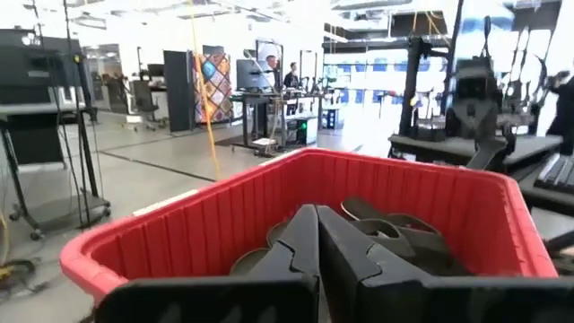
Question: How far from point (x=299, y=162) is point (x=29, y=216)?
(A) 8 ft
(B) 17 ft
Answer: A

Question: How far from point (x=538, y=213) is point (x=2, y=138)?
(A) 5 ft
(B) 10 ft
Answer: B

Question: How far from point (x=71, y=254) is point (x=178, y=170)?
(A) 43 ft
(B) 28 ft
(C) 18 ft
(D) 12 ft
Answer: D

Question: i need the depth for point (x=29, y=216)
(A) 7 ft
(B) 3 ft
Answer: A

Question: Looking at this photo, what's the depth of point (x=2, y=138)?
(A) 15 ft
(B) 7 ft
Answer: B

